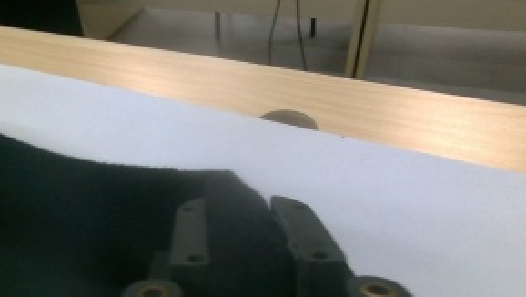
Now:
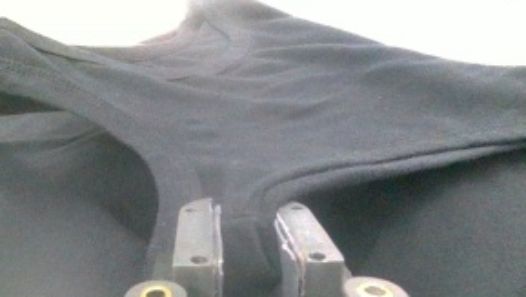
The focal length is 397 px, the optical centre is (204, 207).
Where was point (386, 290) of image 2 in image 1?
on the gripper
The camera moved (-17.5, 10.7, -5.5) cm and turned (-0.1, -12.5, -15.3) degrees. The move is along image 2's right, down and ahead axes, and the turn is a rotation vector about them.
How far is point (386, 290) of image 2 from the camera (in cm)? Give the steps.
In image 1: it moves with the camera, so can't triangulate
Estimated depth ≈ 6.8 cm
